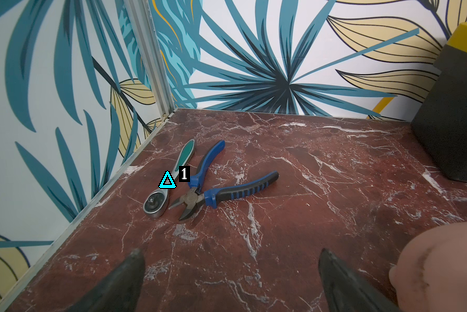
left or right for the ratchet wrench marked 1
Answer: left
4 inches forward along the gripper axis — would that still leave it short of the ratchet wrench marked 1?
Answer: yes
